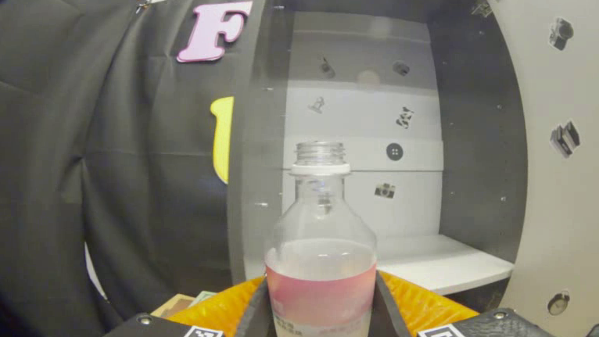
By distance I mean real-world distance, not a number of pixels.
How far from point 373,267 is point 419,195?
18.00 inches

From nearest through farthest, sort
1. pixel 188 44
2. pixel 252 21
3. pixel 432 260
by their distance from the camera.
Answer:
pixel 252 21 → pixel 432 260 → pixel 188 44

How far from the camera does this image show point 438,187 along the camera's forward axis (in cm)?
50.7

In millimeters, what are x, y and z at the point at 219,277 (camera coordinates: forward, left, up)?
(725, 269, -408)

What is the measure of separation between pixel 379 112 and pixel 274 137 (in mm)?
265

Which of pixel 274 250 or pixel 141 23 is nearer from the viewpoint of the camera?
pixel 274 250

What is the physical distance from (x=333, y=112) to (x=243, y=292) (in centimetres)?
47.3

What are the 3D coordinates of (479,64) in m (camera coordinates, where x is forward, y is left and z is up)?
(0.328, -0.324, 0.209)

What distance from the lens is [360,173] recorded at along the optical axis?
0.519 meters

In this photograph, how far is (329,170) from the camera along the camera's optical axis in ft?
0.383

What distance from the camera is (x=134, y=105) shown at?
0.751 meters

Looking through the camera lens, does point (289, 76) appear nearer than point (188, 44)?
Yes

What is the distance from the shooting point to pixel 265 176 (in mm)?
338

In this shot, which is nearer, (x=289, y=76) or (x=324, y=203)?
(x=324, y=203)

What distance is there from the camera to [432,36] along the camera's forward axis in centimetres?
49.0

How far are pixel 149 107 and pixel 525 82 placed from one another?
1.010m

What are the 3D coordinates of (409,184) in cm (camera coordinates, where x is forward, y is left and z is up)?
(51.2, -24.0, -4.4)

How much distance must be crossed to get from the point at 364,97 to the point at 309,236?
1.604 feet

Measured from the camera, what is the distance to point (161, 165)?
73.3cm

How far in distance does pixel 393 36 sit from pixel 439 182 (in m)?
0.435

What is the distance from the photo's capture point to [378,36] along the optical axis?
0.529 m

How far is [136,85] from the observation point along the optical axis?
2.496 ft

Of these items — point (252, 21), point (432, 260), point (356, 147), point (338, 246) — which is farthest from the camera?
point (356, 147)
